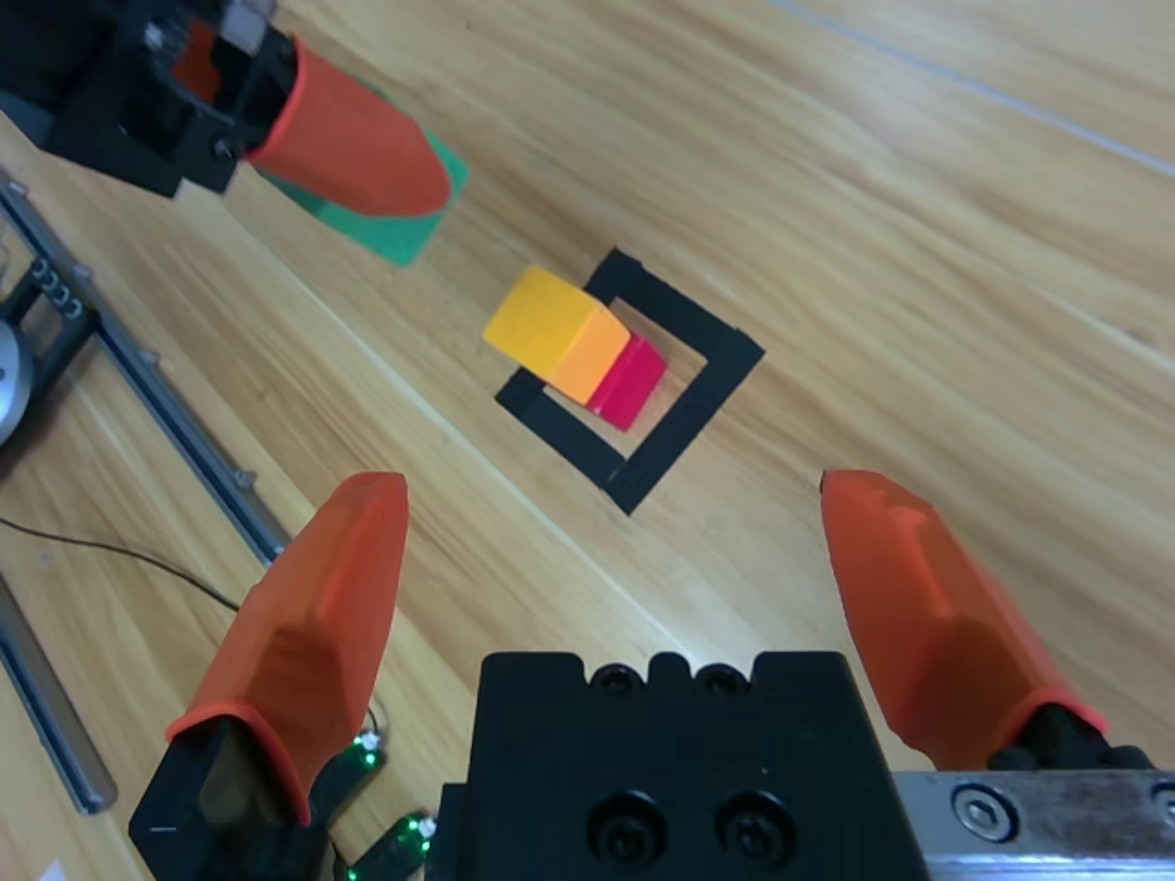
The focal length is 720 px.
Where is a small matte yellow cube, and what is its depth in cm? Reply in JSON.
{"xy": [548, 325], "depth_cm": 29.3}
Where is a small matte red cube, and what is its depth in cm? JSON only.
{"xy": [621, 395], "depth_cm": 33.3}
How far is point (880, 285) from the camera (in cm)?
32.7
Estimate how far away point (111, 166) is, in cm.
16.3
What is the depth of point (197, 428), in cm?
45.4
